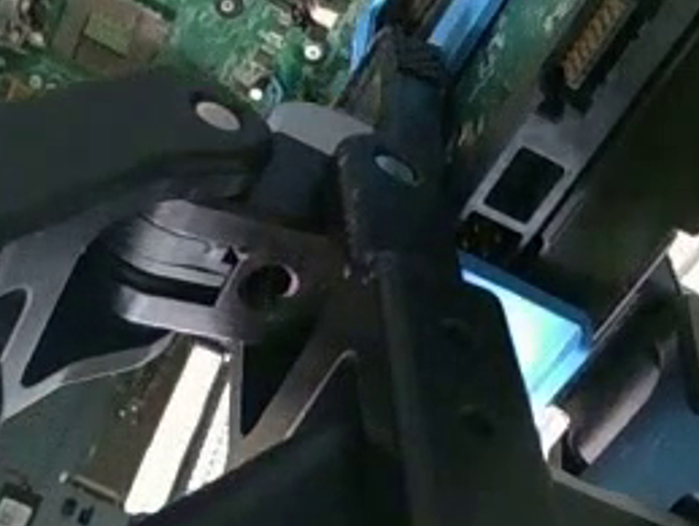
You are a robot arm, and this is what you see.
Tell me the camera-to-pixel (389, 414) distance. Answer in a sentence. The camera sees pixel (389, 414) at a depth of 8.1 centimetres.
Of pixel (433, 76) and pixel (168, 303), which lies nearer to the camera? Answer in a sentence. Of pixel (433, 76) and pixel (168, 303), the lower depth value goes to pixel (168, 303).
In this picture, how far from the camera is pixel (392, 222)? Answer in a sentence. The z-distance from the camera to pixel (392, 222) is 10.5 centimetres.
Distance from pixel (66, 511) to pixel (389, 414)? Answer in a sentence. The distance separating pixel (389, 414) and pixel (66, 511) is roughly 36.3 centimetres.
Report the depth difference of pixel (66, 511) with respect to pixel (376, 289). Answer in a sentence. The additional distance from the camera to pixel (66, 511), beyond pixel (376, 289), is 32.3 centimetres.
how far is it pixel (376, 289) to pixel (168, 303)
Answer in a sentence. The distance of pixel (376, 289) from pixel (168, 303) is about 2.6 centimetres.
